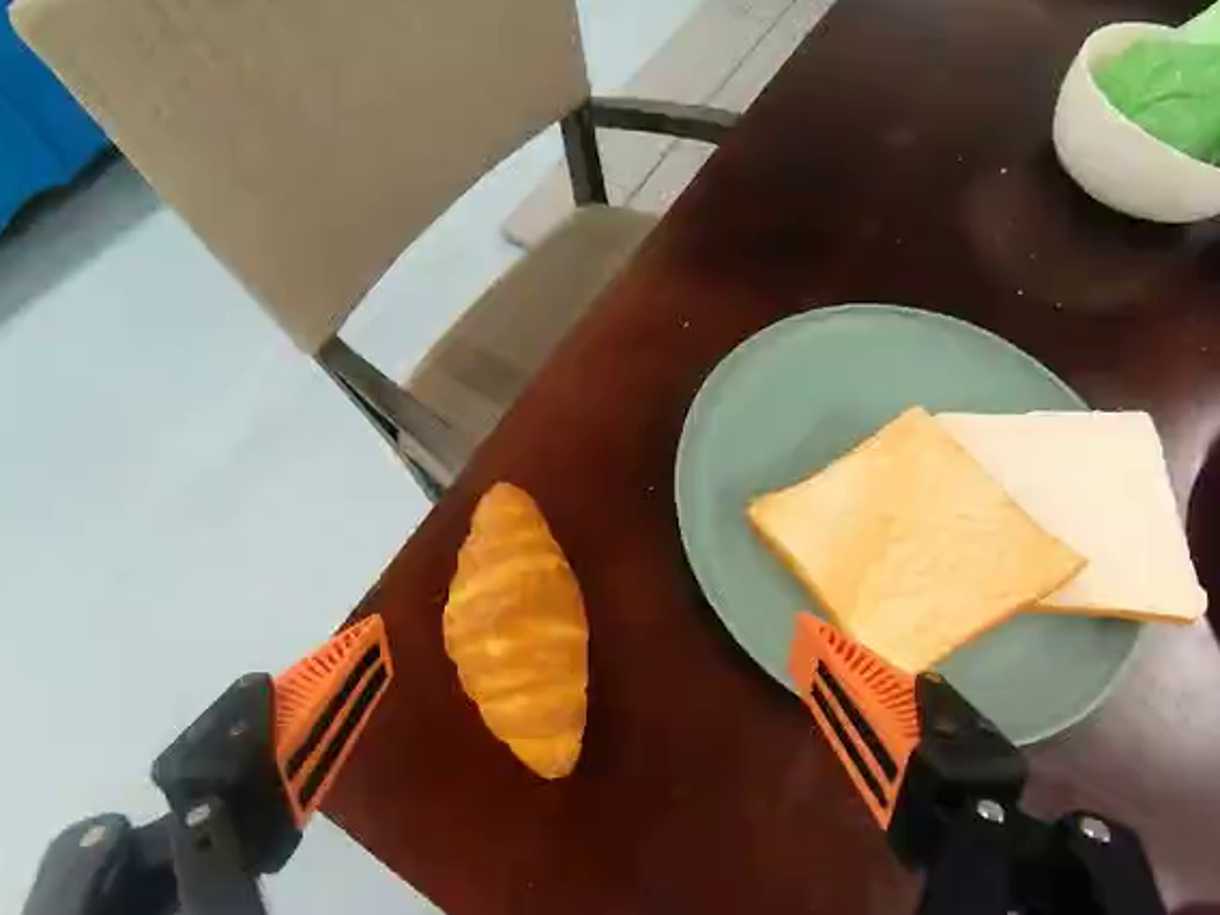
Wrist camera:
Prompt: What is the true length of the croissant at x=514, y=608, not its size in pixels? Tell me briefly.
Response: I'd put the croissant at x=514, y=608 at 13.0 centimetres.

